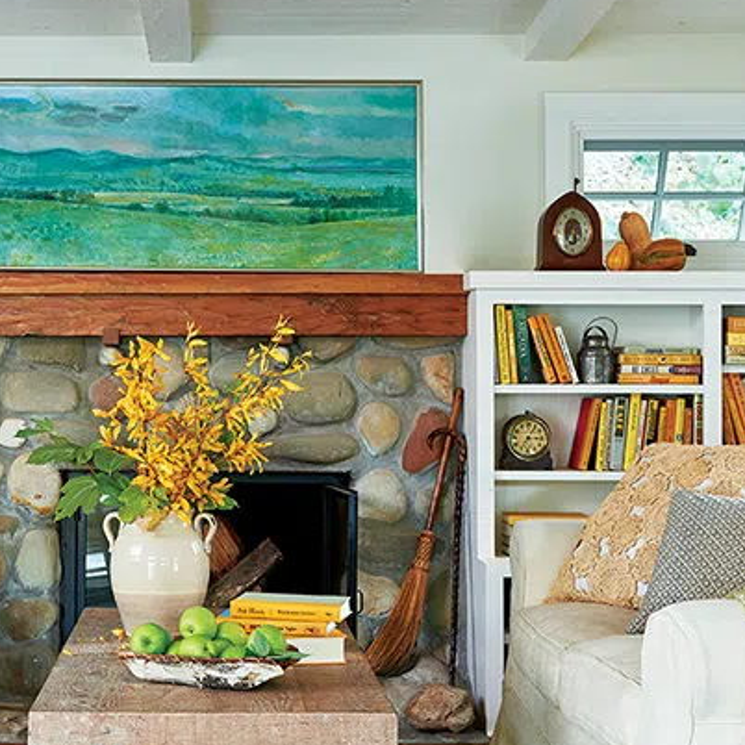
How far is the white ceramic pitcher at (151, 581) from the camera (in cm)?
360.9
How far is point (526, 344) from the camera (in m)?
5.477
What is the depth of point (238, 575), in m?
5.219
